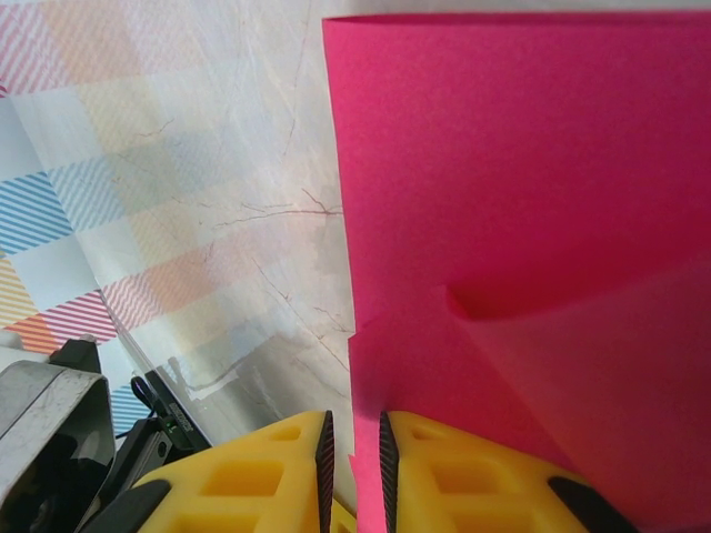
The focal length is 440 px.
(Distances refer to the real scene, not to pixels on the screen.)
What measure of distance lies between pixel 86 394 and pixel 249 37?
0.324 feet

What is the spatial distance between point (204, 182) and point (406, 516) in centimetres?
10.4

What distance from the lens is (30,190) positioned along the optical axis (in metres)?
0.524

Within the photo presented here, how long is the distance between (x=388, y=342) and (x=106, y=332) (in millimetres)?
668

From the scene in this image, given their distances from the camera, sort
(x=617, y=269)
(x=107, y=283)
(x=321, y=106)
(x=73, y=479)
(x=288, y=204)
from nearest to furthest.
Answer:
(x=617, y=269) → (x=321, y=106) → (x=288, y=204) → (x=73, y=479) → (x=107, y=283)

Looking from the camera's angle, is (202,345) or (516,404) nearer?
(516,404)

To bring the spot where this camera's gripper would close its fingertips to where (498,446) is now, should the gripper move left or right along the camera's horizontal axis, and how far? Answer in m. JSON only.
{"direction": "right", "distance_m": 0.023}

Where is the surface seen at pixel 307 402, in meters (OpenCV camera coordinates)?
(-0.014, 0.043, 0.140)

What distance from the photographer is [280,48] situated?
0.075 meters

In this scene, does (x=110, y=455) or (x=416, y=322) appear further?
(x=110, y=455)

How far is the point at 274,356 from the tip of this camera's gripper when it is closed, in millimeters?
59

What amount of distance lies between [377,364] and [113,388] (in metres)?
0.707

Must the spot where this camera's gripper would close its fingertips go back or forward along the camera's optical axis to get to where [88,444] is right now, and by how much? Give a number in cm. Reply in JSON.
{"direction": "forward", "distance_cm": 3.5}

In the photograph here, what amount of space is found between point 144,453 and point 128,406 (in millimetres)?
601

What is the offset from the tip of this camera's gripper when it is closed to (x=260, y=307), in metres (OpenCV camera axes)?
(-0.029, -0.023, 0.043)

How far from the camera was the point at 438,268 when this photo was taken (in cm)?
6.7

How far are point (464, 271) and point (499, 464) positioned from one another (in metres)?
0.032

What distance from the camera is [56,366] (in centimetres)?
11.6

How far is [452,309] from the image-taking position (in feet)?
0.220

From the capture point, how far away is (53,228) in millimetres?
552

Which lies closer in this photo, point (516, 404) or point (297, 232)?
point (516, 404)

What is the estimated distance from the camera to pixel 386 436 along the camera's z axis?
0.274 feet

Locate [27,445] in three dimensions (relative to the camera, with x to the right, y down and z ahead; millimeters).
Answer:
(-72, 39, 96)

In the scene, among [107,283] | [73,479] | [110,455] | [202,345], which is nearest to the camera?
[73,479]

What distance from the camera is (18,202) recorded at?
520 millimetres

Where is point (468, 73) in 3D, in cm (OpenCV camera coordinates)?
(1.4, -2.2, 5.0)

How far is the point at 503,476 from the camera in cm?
6.6
